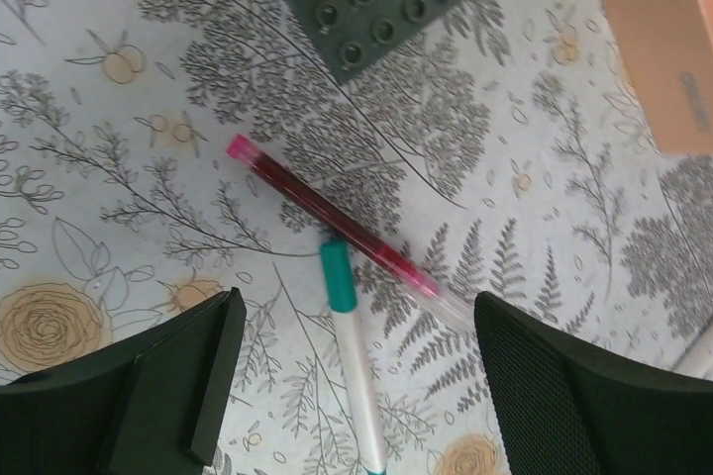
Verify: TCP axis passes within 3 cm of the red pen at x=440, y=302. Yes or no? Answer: no
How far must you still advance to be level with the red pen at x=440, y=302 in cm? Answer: 2.8
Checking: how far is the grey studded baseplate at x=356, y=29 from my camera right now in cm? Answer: 16.7
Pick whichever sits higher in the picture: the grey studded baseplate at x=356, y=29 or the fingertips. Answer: the grey studded baseplate at x=356, y=29
